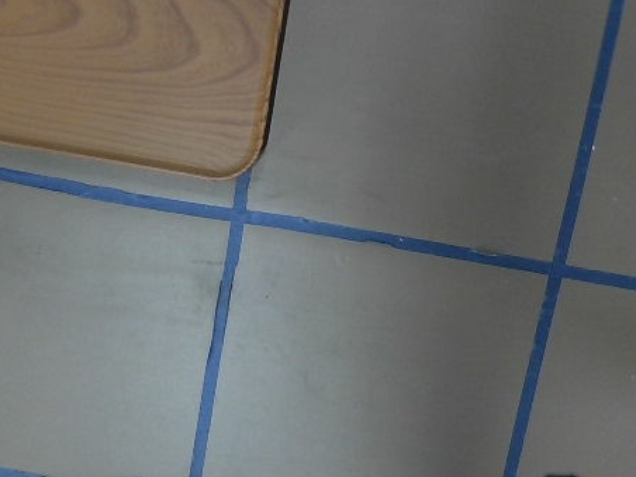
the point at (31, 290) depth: 49.3 cm
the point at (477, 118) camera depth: 48.1 cm
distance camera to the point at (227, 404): 50.2 cm
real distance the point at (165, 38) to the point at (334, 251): 19.9 cm
